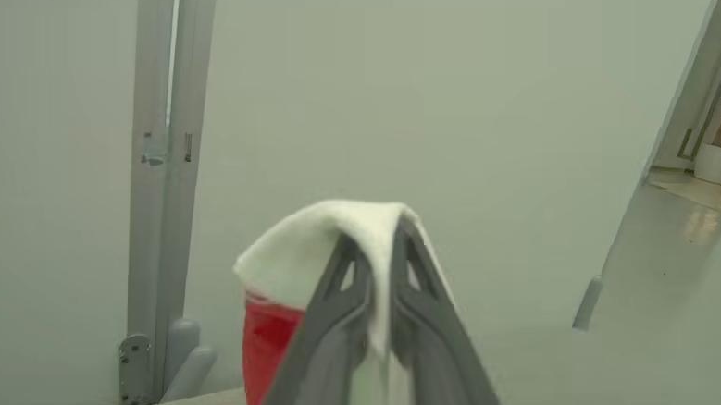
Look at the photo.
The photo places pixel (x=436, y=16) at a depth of 53.7 centimeters.
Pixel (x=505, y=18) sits 58.1 centimeters from the camera.
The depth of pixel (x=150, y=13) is 39.8 centimeters.
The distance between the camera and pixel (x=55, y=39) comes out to 37.1 centimeters.
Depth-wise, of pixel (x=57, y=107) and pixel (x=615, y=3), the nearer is pixel (x=57, y=107).
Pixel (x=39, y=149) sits 39.8 centimeters from the camera.
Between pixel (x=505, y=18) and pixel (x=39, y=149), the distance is 53.9 centimeters.
